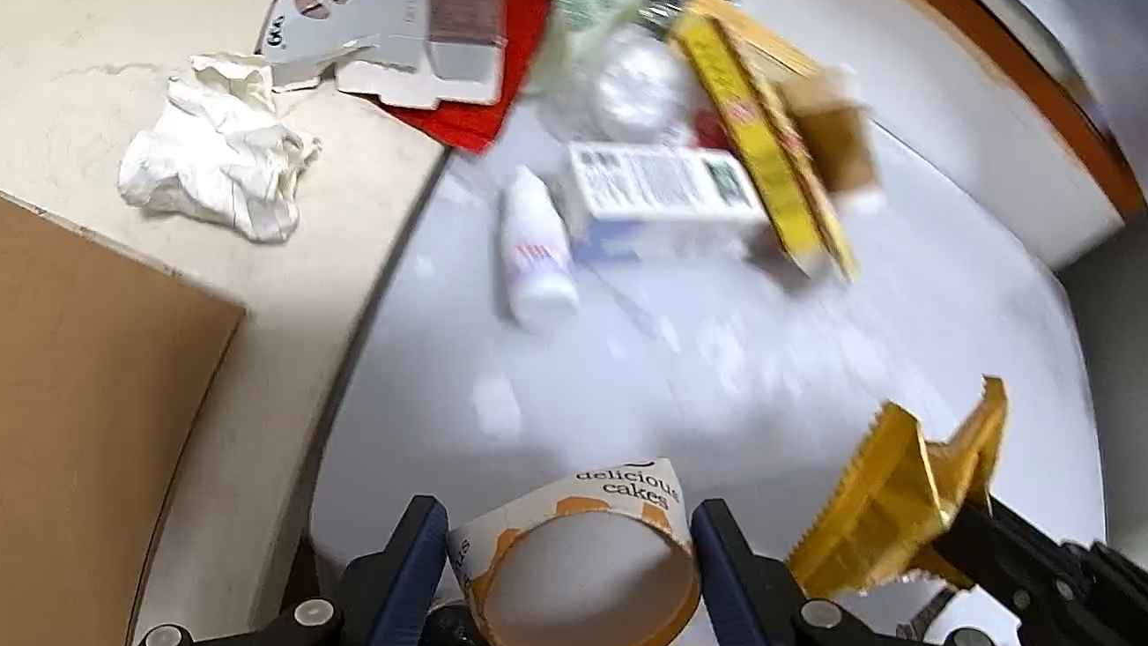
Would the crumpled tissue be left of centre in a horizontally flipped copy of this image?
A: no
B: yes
A: no
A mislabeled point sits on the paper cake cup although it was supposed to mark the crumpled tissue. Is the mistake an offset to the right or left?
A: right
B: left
A: right
